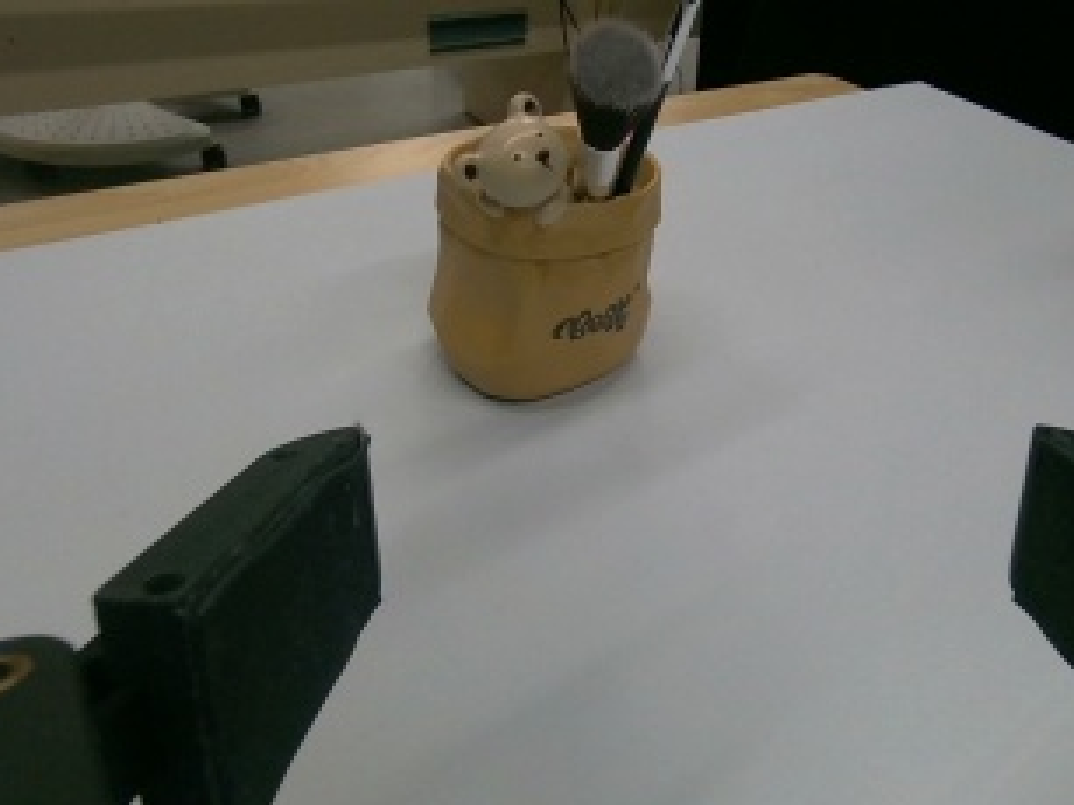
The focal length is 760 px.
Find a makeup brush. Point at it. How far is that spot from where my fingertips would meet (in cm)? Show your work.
Where the fingertips would meet: at (681, 469), depth ≈ 11.4 cm
Makeup brush: at (613, 57), depth ≈ 19.0 cm
Forward = object depth − fingertip depth = 19.0 − 11.4 = 7.6 cm
Right of the fingertips ≈ -1.0 cm
Down from the fingertips ≈ -9.8 cm
Distance = √(forward² + right² + down²) = √(7.6² + (-1.0)² + (-9.8)²) = 12.4 cm
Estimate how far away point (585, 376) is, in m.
0.286
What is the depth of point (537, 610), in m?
0.218
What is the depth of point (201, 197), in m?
0.422
